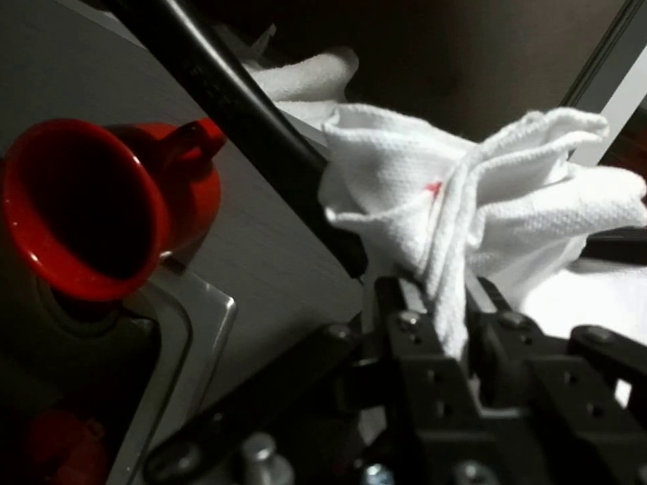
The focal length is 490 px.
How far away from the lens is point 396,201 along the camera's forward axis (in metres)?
0.15

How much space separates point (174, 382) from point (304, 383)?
29.2 cm

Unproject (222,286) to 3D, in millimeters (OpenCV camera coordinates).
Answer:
(-67, 29, 328)

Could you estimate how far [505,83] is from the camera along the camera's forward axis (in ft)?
3.84

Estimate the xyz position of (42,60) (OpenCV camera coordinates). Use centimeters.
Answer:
(-18.0, -11.7, 32.3)

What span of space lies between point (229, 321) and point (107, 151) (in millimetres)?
137

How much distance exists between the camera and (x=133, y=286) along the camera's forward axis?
25.3 centimetres

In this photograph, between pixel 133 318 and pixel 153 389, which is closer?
pixel 153 389

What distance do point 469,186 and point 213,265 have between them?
21.4 cm

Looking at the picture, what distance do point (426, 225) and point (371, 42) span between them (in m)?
1.17

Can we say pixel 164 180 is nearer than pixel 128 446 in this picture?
Yes

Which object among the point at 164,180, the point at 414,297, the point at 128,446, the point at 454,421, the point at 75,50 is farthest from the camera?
the point at 128,446

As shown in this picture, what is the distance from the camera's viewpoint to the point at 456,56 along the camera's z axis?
1.17 m

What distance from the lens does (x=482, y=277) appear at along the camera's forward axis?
0.524ft

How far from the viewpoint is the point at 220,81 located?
6.64 inches

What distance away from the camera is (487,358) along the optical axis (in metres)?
0.13

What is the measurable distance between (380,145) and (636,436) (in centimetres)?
9.7

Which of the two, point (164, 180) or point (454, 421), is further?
point (164, 180)

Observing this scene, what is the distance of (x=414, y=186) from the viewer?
15.0cm

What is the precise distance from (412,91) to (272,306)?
1024mm

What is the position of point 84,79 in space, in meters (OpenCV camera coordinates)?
(-0.151, -0.103, 0.318)

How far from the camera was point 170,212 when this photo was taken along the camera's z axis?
0.25 m

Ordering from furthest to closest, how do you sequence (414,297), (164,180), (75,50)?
(75,50) > (164,180) > (414,297)
